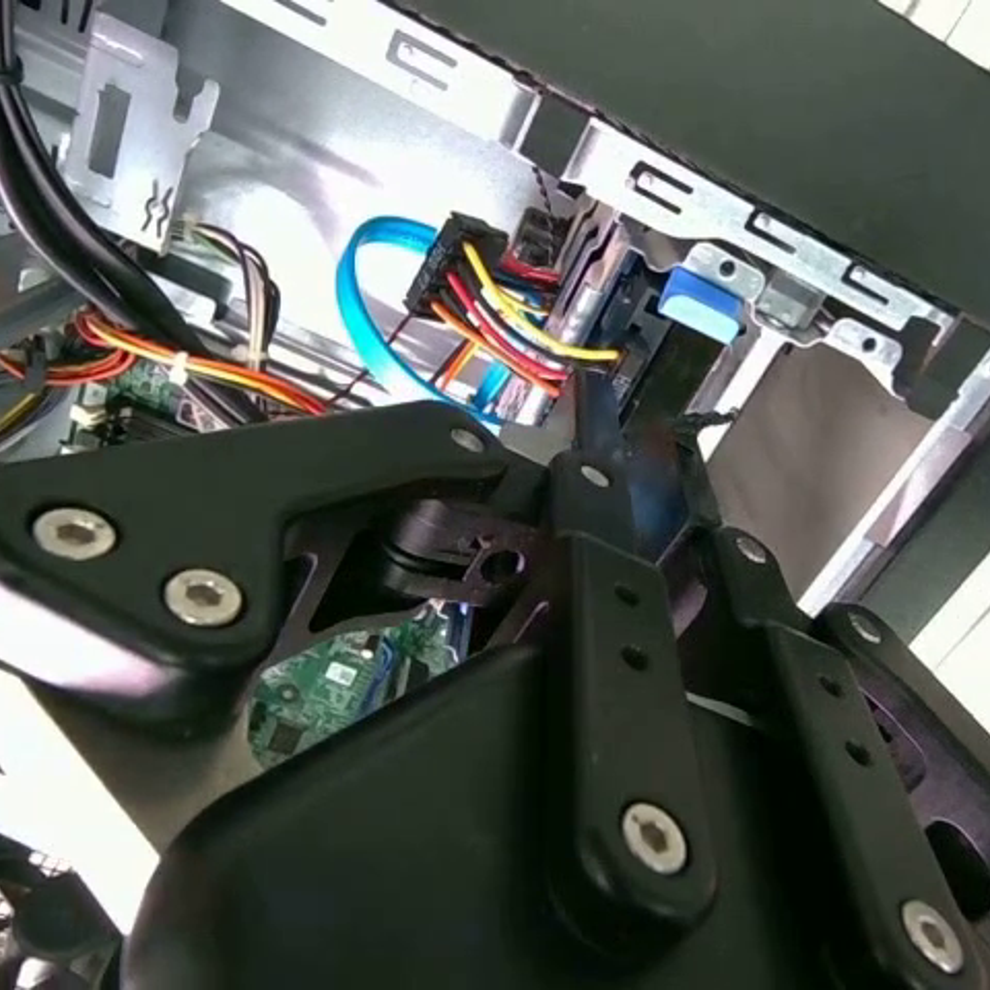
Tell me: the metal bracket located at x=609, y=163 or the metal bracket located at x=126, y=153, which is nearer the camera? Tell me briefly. Looks like the metal bracket located at x=609, y=163.
